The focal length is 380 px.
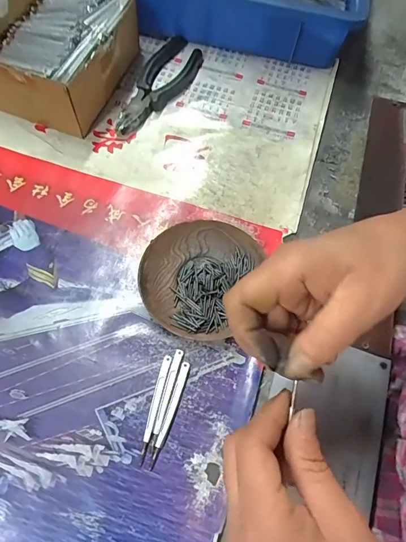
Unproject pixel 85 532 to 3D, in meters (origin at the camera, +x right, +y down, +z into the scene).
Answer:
(-0.087, 0.192, 0.276)

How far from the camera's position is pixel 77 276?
35.5cm

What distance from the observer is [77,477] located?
0.289 metres

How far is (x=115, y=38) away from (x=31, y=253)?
24.3 centimetres

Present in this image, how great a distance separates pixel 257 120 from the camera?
17.38 inches

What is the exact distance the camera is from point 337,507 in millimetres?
188

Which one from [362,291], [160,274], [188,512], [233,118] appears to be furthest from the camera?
[233,118]

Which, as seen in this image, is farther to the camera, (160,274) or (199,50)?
(199,50)

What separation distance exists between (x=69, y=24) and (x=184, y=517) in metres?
0.473

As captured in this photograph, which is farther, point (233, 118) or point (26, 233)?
point (233, 118)

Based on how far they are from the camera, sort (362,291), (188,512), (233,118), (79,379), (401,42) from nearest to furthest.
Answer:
1. (362,291)
2. (188,512)
3. (79,379)
4. (233,118)
5. (401,42)

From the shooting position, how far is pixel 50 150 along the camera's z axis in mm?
408

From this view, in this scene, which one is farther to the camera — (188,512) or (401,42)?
(401,42)

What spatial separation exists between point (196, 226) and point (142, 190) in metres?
0.075

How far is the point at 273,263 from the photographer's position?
0.681 ft

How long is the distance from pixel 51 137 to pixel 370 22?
44.2 cm

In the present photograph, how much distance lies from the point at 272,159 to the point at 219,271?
0.154 metres

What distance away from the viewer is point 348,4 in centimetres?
43.6

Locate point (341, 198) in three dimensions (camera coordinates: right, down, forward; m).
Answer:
(0.150, -0.079, 0.407)

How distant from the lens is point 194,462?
297 millimetres

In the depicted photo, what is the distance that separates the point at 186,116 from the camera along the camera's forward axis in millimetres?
438

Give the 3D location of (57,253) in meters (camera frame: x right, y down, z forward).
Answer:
(-0.141, -0.017, 0.363)

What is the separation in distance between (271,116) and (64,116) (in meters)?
0.233
